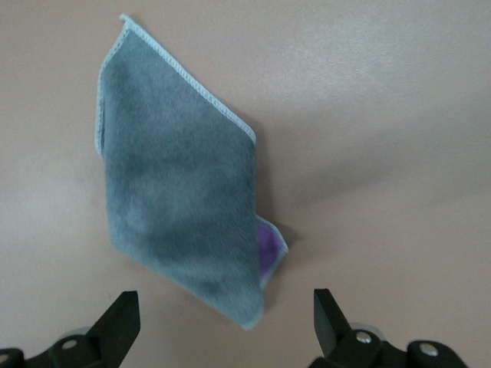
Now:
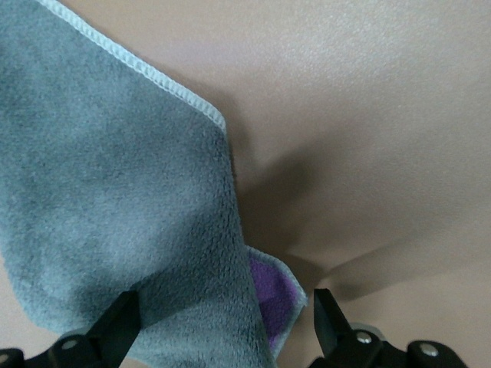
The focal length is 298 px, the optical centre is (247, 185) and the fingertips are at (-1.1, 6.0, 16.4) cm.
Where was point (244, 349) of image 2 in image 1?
[246, 275]
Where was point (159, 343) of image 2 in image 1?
[191, 268]
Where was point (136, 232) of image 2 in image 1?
[192, 195]
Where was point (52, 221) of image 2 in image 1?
[140, 181]
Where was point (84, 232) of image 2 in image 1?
[158, 191]
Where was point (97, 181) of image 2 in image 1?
[172, 161]
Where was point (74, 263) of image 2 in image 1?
[149, 208]
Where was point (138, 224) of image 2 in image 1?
[195, 190]
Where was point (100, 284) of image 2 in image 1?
[163, 224]
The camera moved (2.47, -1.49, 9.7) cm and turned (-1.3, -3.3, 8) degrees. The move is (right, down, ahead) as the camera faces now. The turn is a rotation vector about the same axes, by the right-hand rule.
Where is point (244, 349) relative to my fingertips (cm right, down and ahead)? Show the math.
Same point in image 1: (246, 275)
Lens distortion: small
Corrected for the turn = (246, 275) rotated by (1.3, 3.3, -8) degrees = (275, 266)
Parallax in y = 266 - 349 = -83 px
Pixels from centre = 266 - 185 = 81 px
Depth = (focal length * move down - pixels from centre * move ahead) / parallax = (298 * (-1.49) - 81 * 9.7) / (-83) = (-444.02 - 785.7) / (-83) = -1229.72 / (-83) = 14.8 cm
Right of the camera ~ -0.1 cm
Down from the camera ~ 8.3 cm
From the fingertips = (right, down, depth) - fingertips = (-0.1, 8.3, 14.8) - (-1.1, 6.0, 16.4) = (1.0, 2.3, -1.6) cm
Would the fingertips close on that exact spot? no
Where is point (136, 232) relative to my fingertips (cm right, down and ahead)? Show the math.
Same point in image 1: (192, 195)
Lens distortion: small
Corrected for the turn = (192, 195) rotated by (1.3, 3.3, -8) degrees = (211, 194)
Parallax in x = 211 - 136 = 75 px
Pixels from centre = 211 - 247 = -36 px
Depth = (focal length * move right - pixels from centre * move ahead) / parallax = (298 * 2.47 - (-36) * 9.7) / 75 = (736.06 - (-349.2)) / 75 = 1085.26 / 75 = 14.5 cm
Right of the camera = (x - centre x) * depth / focal length = (136 - 247) * 14.5 / 298 = -5.4 cm
Down from the camera = (y - centre y) * depth / focal length = (232 - 185) * 14.5 / 298 = 2.3 cm
From the fingertips = (right, down, depth) - fingertips = (-5.4, 2.3, 14.5) - (-1.1, 6.0, 16.4) = (-4.3, -3.7, -1.9) cm
Would the fingertips close on that exact spot? no
